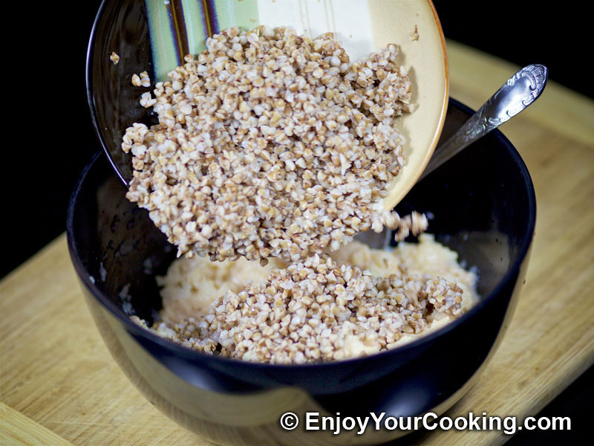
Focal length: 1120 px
In the comparison between pixel (301, 382) and pixel (15, 369), the closer to the camera is pixel (301, 382).
The image puts the metal spoon @ (479, 128) at a depth of 47.2 centimetres.
In the real scene, pixel (297, 331) and the metal spoon @ (479, 128) are separated by 11.7 centimetres, point to point.
The estimated depth of pixel (235, 98) from the camera is 45.0 centimetres.
Pixel (297, 331) sits 43.7 centimetres from the camera.
Between pixel (235, 98) and pixel (15, 369), the distance is 16.1 centimetres.
